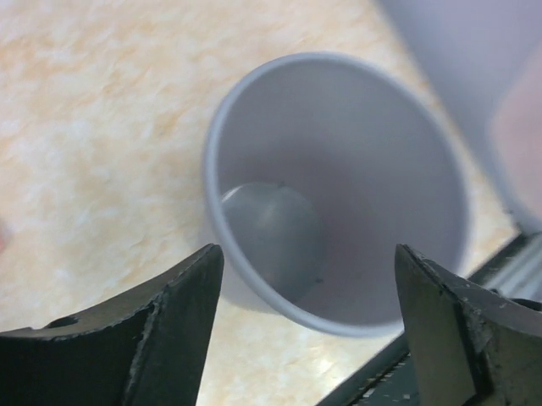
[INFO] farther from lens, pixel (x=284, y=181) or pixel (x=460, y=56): Pixel (x=460, y=56).
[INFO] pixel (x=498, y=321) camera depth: 7cm.
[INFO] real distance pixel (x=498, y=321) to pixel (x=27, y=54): 63cm.
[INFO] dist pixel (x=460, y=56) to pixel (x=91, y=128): 71cm.
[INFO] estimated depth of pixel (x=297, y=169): 53cm.
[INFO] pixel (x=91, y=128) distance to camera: 52cm.
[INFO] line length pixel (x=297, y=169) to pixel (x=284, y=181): 5cm.
